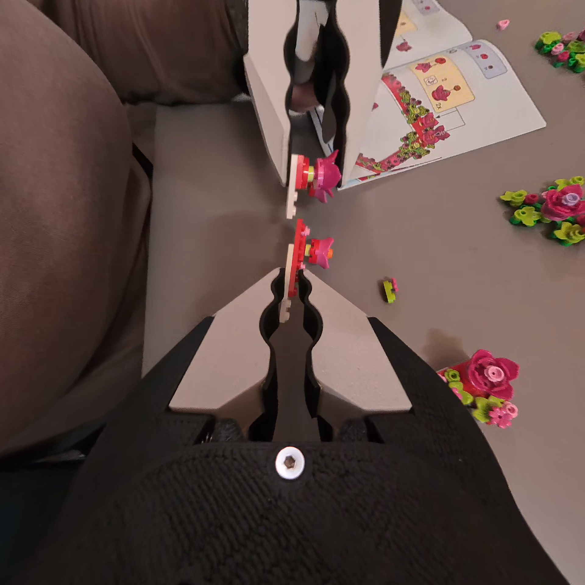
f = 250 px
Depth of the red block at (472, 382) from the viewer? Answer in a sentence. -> Its depth is about 12.3 cm.
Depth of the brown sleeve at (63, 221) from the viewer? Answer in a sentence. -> Its depth is about 14.0 cm.
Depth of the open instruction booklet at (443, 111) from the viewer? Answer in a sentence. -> Its depth is about 21.3 cm.
